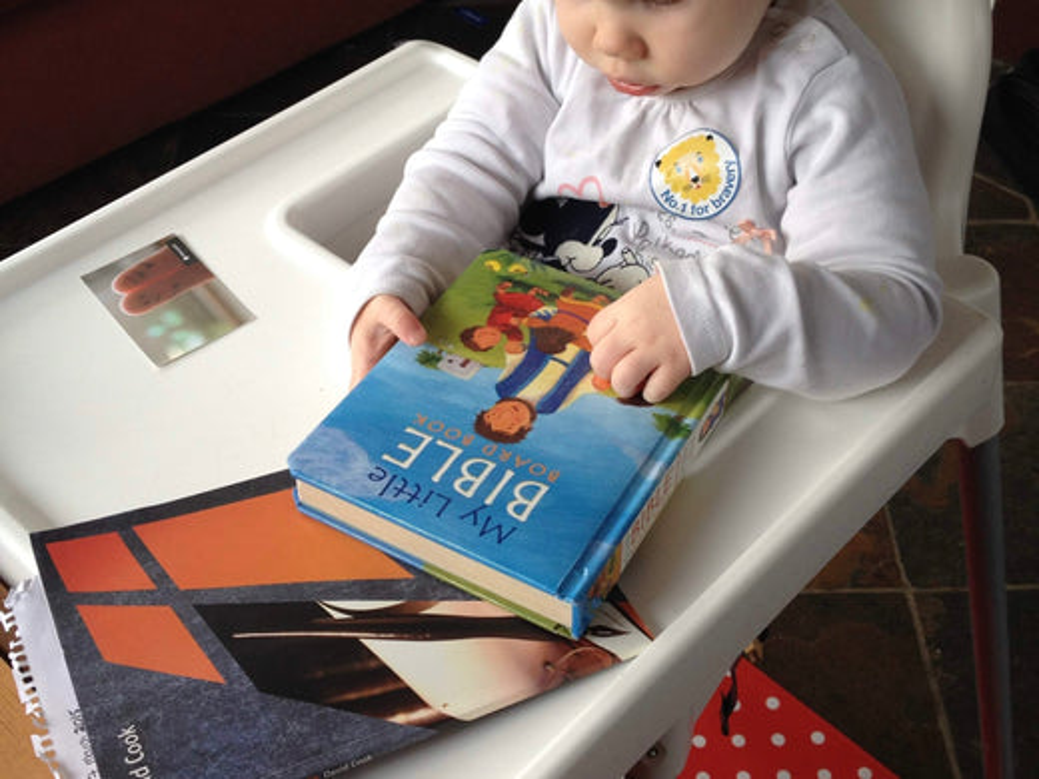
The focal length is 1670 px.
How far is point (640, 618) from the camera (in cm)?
68.3
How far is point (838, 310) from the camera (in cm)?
73.1
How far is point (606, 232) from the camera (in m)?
0.853
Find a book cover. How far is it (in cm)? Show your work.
Pixel: (506, 448)
Edges: (290, 456), (706, 436)
Size in the image = √((706 − 290)² + (456 − 436)²) = 416 px
Real size ≈ 17.5 cm
Depth = focal length × real size ÷ size in the image = 1670 × 17.5 ÷ 416 = 70.3 cm
